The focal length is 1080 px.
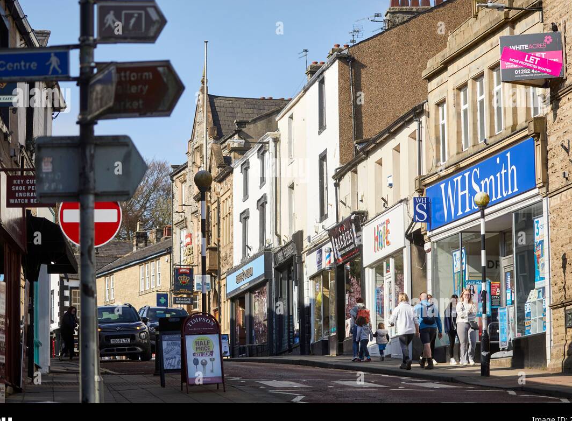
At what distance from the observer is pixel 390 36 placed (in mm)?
39208

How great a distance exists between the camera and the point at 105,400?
15.6 meters

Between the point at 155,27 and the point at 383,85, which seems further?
the point at 383,85

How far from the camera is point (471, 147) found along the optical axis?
2805cm

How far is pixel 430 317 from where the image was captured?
24714 millimetres

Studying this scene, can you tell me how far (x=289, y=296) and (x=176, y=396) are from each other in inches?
1205

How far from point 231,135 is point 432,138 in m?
30.4

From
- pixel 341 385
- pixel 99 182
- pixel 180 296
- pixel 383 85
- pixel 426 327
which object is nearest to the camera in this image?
pixel 99 182

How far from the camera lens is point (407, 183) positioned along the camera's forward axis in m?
32.4

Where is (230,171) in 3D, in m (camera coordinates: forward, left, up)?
(58.58, 3.04, 2.12)

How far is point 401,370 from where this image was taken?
23931mm

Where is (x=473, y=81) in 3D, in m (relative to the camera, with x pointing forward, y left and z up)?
(28.15, -4.89, 3.38)

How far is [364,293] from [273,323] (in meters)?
12.9

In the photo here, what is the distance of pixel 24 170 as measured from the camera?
1805cm

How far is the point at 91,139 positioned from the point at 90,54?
0.72 m

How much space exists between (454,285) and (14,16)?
14308mm

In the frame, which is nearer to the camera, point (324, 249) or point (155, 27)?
point (155, 27)

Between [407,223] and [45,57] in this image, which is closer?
[45,57]

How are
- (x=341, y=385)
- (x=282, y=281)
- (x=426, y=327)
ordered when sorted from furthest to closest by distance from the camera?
(x=282, y=281)
(x=426, y=327)
(x=341, y=385)

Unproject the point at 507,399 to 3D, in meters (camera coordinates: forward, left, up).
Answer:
(15.97, -3.27, -2.78)

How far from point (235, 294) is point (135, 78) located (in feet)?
155

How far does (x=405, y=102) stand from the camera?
38.9m

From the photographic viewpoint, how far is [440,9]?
3786cm
